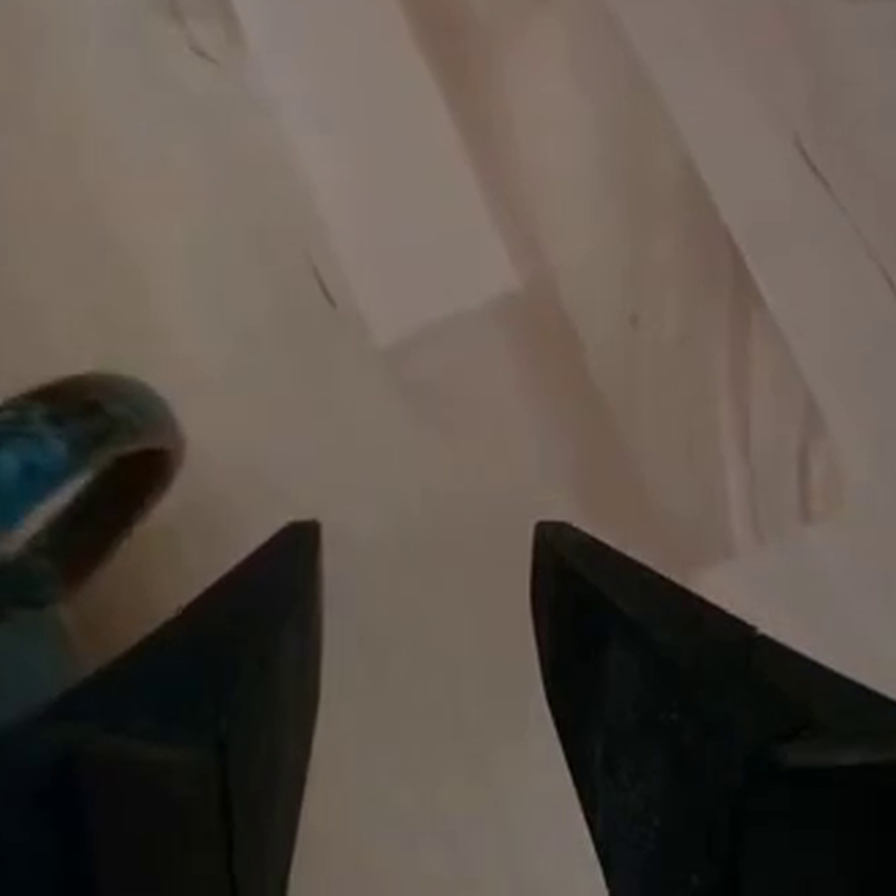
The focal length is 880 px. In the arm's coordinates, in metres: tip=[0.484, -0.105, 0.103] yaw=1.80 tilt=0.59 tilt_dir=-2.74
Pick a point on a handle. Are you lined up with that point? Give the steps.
Handle: pixel (39, 487)
Going straight down, the gripper lands at: (457, 596)
Error right in the image ≈ -0.053 m
Error up in the image ≈ 0.011 m
Image right, in the arm's axes = (cos(yaw), sin(yaw)) = (cos(1.80), sin(1.80)) = (-0.227, 0.974)
Image up, in the arm's axes = (-sin(yaw), cos(yaw)) = (-0.974, -0.227)
Move = error right * image right + error up * image up = -0.053 * (-0.227, 0.974) + 0.011 * (-0.974, -0.227) = (0.001, -0.054) m
Target = tip + move = (0.484, -0.105) + (0.001, -0.054) = (0.485, -0.159) m
Length of the move = sqrt(0.001^2 + (-0.054)^2) = 0.054 m
Lined up (within 0.02 m)? 0.054 >= 0.02, so no
